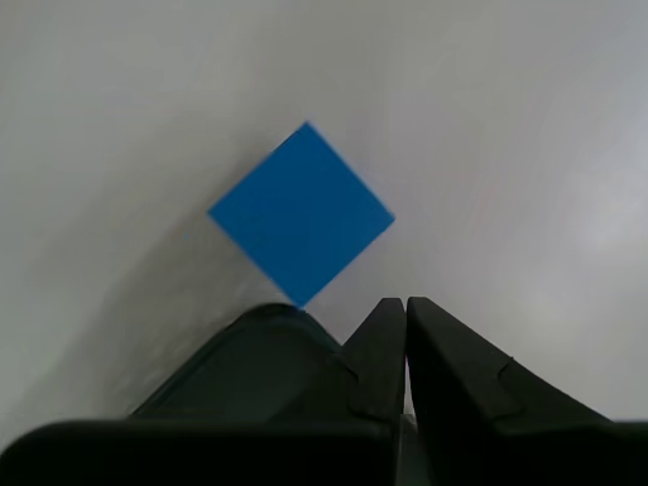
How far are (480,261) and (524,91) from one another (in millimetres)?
90

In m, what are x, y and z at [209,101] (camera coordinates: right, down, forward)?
(-0.052, -0.065, 0.228)

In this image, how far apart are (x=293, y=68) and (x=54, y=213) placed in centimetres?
12.5

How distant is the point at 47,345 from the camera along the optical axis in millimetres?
226

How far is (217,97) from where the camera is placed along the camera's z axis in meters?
0.228

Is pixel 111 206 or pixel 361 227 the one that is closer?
pixel 361 227

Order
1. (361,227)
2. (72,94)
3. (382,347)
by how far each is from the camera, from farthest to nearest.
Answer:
(72,94)
(361,227)
(382,347)

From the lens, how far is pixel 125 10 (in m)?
0.222

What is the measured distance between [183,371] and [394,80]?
16.9 centimetres

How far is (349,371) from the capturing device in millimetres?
69

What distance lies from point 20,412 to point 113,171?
0.114 meters

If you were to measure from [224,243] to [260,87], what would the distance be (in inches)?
2.91

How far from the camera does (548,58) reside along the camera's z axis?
24.3 centimetres

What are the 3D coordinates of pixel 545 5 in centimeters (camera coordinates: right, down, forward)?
(11.3, -12.2, 24.1)

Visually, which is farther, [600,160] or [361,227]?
[600,160]

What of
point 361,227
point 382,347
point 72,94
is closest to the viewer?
point 382,347

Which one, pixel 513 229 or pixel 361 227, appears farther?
pixel 513 229

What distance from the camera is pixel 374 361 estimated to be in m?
0.072

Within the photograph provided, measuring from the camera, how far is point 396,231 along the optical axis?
0.239m

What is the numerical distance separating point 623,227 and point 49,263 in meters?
0.281

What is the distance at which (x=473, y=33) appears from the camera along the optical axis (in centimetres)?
23.8

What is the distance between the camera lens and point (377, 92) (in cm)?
23.5

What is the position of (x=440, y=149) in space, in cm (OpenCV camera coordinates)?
(5.7, -4.6, 23.9)
